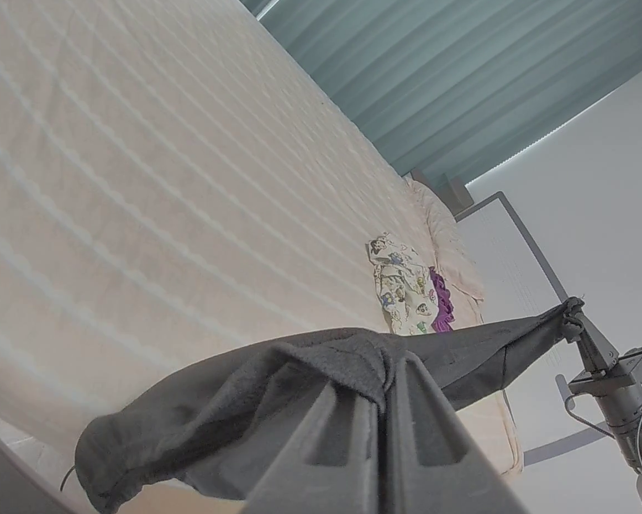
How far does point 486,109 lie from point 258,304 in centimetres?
185.7

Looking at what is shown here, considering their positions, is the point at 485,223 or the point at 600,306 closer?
the point at 600,306

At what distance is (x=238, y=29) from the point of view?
0.868 meters

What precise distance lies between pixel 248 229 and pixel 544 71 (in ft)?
6.615

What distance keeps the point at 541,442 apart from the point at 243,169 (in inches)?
53.64

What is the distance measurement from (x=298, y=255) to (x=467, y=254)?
1.232 meters

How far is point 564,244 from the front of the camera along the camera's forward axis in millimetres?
1133

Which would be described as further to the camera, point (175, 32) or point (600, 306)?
point (600, 306)

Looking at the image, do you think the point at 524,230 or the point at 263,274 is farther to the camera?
the point at 524,230

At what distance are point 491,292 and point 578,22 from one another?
5.953ft

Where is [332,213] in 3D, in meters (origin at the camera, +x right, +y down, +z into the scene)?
(0.030, -0.120, 0.788)

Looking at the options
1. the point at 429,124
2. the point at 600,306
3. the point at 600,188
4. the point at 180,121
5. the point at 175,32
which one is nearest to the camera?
the point at 180,121

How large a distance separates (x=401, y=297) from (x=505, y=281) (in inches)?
35.64

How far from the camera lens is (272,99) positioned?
2.719 feet

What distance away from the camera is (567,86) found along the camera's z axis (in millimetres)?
1244

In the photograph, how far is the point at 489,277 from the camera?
4.556 ft

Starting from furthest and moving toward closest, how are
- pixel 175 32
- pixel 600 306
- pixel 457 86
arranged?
pixel 457 86 → pixel 600 306 → pixel 175 32

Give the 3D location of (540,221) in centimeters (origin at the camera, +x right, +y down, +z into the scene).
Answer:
(121.9, -16.0, 130.1)

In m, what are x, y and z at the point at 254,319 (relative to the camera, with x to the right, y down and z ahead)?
(-0.104, 0.097, 0.454)

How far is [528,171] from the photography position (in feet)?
4.998

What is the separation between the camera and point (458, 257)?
1.251m

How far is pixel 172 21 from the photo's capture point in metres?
0.588

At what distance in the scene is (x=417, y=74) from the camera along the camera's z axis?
142.0 cm
